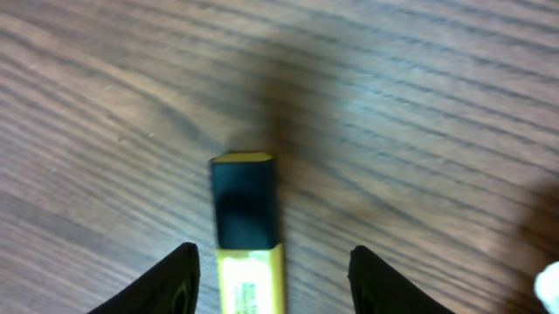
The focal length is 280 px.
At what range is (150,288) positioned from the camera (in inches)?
2.50

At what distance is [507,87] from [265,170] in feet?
0.307

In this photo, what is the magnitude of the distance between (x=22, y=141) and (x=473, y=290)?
0.202m

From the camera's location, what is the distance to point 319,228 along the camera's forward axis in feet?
0.385

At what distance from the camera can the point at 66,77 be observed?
11.5 cm

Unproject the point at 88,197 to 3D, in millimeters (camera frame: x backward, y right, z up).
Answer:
(-124, -83, -18)

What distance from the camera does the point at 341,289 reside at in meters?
0.121

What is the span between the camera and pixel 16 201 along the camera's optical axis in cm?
12.7

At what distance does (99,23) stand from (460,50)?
13.8 centimetres

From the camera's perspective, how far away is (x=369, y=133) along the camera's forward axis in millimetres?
109

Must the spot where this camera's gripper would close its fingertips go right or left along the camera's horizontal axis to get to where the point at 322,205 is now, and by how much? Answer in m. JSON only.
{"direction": "right", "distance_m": 0.019}

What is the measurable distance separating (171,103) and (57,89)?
49 mm

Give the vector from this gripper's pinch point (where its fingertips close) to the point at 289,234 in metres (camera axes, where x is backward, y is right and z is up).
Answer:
(-0.024, 0.005, 0.002)

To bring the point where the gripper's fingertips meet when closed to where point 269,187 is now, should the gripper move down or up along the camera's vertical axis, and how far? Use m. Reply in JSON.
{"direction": "up", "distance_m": 0.023}

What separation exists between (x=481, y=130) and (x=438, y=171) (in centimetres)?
2.1

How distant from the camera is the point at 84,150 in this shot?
0.120m

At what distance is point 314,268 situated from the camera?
120mm

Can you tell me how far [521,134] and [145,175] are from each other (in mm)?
149

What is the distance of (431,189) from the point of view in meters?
0.111

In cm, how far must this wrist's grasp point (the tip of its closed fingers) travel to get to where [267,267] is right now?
1.4

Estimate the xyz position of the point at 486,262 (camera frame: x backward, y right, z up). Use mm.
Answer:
(-114, 85, -43)

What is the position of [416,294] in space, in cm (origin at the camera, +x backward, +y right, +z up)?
(-6.1, 3.0, -3.0)
